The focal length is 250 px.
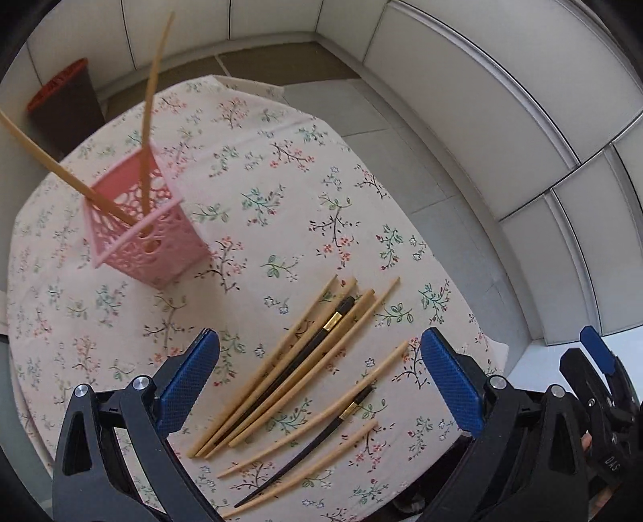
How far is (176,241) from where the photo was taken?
0.550ft

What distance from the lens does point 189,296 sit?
21.1cm

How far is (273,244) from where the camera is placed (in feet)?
0.798

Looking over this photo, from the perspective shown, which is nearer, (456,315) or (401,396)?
(401,396)

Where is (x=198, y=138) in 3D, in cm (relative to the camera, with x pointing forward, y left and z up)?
(26.5, 16.1, 16.3)

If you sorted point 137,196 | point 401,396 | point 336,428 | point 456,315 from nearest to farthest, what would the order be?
point 137,196 → point 336,428 → point 401,396 → point 456,315

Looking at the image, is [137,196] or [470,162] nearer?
[137,196]

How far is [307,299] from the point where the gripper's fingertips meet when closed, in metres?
0.104

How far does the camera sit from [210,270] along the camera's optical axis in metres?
0.223

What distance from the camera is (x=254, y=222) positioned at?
24.6 centimetres

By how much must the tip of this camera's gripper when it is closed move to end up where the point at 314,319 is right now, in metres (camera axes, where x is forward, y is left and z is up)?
(0.098, 0.006, -0.018)

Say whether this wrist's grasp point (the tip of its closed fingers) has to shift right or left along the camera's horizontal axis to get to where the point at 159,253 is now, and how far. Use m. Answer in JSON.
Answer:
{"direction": "left", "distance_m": 0.125}

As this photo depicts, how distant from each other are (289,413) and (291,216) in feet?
0.646

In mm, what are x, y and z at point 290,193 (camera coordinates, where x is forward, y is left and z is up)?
(265, 35, 77)

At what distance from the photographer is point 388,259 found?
10.36 inches

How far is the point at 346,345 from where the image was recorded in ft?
0.745

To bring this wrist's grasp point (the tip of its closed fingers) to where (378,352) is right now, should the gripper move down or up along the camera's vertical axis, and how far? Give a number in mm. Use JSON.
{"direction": "down", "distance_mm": 54}

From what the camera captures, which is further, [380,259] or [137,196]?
[380,259]

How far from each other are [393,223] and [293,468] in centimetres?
28.8

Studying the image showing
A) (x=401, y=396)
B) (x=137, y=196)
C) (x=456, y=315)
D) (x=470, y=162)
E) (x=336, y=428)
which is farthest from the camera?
(x=470, y=162)

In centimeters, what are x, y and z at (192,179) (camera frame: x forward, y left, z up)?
(24.7, 15.0, 9.7)

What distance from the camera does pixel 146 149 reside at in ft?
0.448

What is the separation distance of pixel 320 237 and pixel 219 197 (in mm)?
119

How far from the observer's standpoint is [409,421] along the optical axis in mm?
212

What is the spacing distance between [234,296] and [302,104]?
28.11 inches

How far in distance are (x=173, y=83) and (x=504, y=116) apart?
3.552 feet

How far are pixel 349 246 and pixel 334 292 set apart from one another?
5.2 cm
